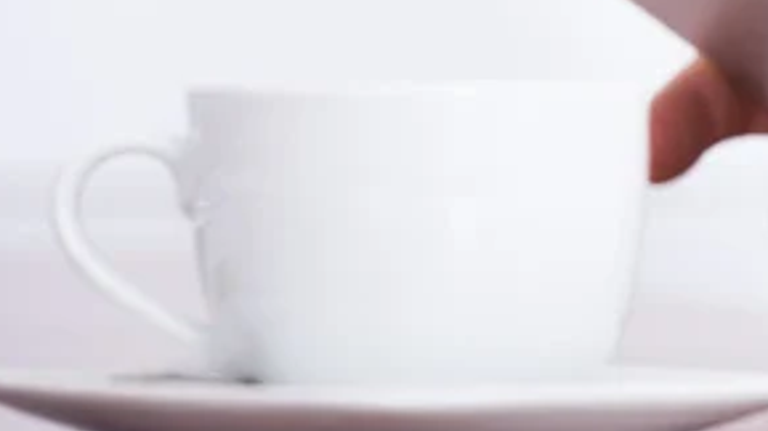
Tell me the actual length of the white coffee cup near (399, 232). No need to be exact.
4 inches
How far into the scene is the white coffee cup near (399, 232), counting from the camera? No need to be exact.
25 inches
